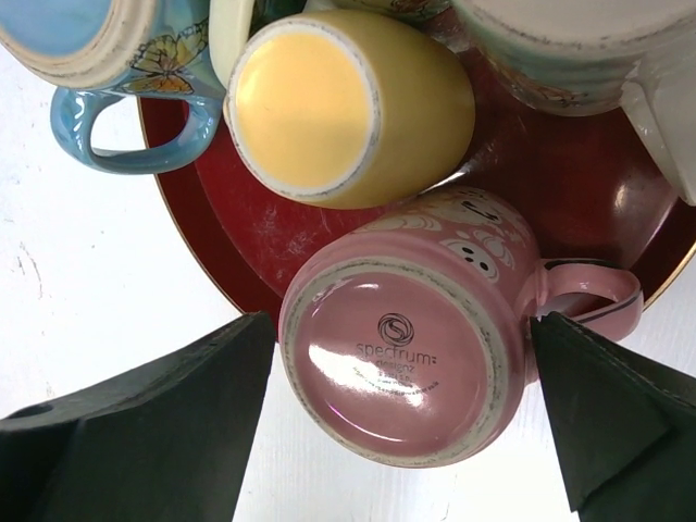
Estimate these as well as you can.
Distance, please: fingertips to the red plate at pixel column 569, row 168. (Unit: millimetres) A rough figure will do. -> 130 millimetres
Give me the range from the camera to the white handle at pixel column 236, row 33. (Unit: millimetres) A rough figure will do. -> 164 millimetres
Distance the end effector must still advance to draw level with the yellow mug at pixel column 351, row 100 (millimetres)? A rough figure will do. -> 49 millimetres
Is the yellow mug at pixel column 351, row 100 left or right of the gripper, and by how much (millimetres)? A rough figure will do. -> 15 millimetres left
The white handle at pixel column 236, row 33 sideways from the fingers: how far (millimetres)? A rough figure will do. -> 58 millimetres left
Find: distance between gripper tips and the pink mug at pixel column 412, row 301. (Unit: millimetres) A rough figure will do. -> 11 millimetres
